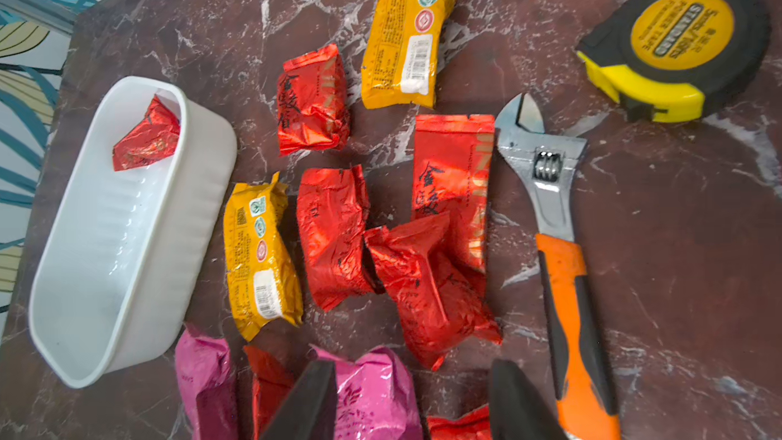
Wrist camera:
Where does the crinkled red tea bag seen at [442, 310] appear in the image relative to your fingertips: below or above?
The crinkled red tea bag seen at [442, 310] appears above the fingertips in the image.
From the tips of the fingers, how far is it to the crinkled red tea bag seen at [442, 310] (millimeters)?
The straight-line distance between the gripper tips and the crinkled red tea bag seen at [442, 310] is 108 mm.
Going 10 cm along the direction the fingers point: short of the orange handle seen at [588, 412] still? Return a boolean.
False
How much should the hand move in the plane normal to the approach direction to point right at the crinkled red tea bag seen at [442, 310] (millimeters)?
The sideways and vertical offset from the gripper's axis to the crinkled red tea bag seen at [442, 310] is 17 mm right and 66 mm down.
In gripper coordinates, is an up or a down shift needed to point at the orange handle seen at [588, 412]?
To aim directly at the orange handle seen at [588, 412], the end effector must shift, in its own frame, down.
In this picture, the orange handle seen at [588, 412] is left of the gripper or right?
To line up with the orange handle seen at [588, 412], the gripper must shift right.
